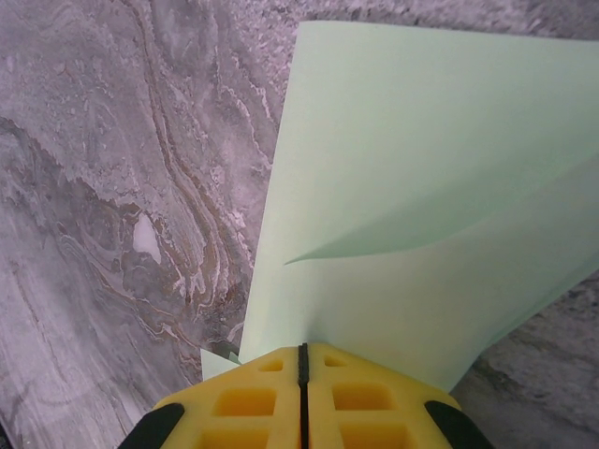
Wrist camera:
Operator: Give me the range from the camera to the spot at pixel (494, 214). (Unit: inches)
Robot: That's 2.5 inches.
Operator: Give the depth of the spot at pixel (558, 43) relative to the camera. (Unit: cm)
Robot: 5.5 centimetres.
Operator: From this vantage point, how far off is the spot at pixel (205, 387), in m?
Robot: 0.069 metres, roughly.
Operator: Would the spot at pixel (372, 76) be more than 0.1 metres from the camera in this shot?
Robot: no
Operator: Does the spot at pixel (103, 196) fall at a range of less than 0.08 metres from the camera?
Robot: no
